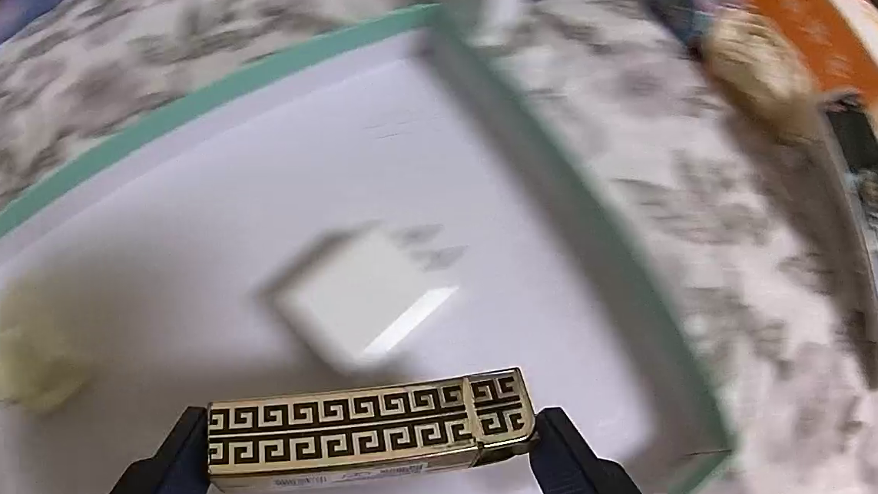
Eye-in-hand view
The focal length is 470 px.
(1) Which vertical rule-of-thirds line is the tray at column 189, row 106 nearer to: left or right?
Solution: left
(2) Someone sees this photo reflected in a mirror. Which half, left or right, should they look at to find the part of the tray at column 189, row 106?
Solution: right
